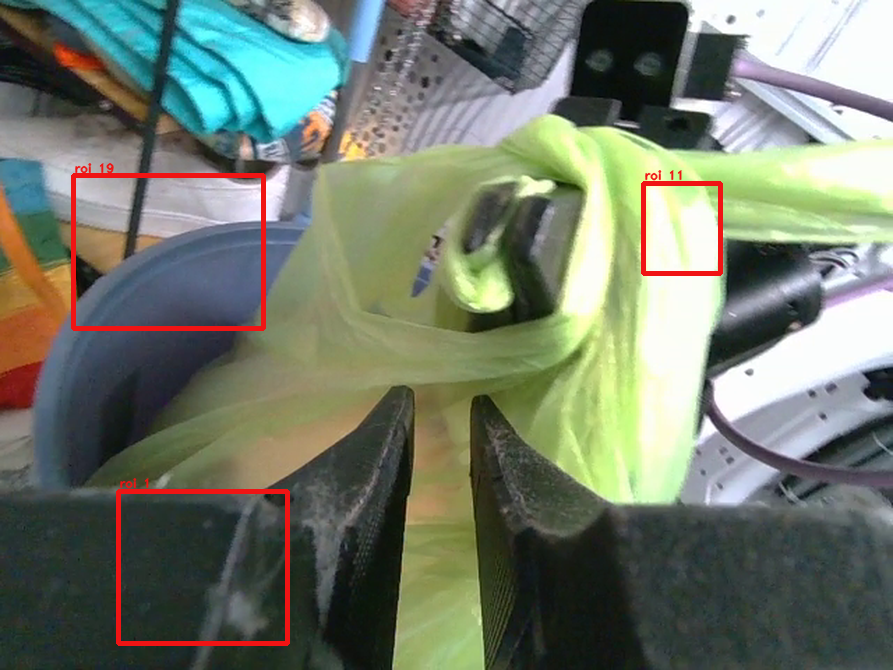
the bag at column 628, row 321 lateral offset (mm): right: 41
